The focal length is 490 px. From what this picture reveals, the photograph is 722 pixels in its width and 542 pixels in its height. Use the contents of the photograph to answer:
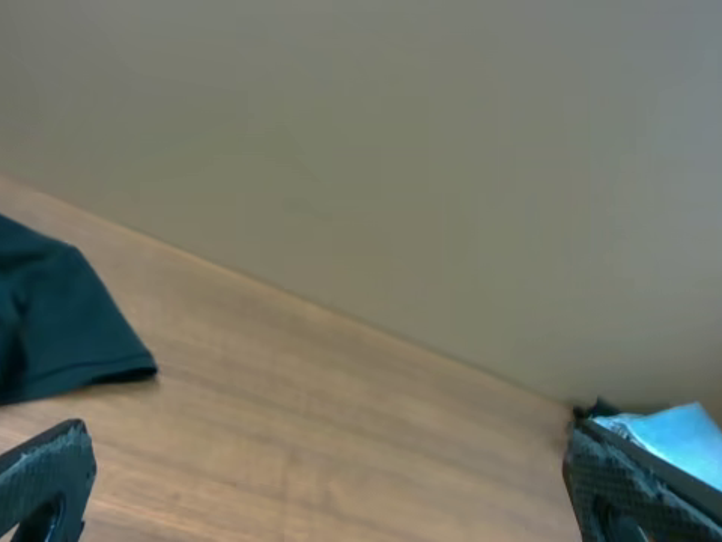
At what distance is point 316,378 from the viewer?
0.507m

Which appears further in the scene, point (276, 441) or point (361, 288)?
point (361, 288)

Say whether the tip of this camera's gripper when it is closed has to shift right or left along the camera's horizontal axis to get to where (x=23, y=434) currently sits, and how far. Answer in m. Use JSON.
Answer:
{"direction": "left", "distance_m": 0.207}

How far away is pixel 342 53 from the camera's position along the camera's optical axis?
0.525m

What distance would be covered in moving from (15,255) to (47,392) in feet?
0.520

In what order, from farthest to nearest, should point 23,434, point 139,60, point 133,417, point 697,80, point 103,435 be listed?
point 697,80 > point 139,60 > point 133,417 > point 103,435 > point 23,434

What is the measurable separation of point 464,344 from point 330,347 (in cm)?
22.6

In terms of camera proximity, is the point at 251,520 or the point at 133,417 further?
the point at 133,417

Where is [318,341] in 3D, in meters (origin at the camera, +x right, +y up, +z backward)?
(-0.052, -0.083, -0.578)

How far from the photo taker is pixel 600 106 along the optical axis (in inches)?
22.45

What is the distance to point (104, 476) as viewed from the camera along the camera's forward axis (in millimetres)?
297

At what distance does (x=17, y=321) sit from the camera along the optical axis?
33.0 cm

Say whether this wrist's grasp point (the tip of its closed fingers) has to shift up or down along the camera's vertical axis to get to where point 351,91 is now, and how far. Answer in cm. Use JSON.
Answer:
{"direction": "up", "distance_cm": 23.4}

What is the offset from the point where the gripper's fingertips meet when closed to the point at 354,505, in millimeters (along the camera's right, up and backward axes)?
(1, -149, -286)

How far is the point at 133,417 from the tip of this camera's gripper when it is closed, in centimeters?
30.8

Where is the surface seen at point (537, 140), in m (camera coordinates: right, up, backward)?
(0.206, 0.153, -0.583)

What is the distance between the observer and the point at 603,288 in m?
0.681

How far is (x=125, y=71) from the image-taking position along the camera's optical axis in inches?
20.34

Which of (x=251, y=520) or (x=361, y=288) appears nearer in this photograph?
(x=251, y=520)

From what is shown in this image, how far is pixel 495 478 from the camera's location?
0.509 metres

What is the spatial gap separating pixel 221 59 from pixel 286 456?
0.410 meters

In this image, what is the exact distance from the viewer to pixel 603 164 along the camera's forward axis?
602 millimetres

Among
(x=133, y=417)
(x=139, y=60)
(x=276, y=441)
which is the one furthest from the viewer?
(x=139, y=60)

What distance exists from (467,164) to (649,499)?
0.548 m

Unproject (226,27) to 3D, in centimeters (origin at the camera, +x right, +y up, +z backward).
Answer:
(-14.2, 25.7, -50.6)

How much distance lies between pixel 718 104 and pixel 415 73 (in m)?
0.351

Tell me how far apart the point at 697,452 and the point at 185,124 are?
0.779m
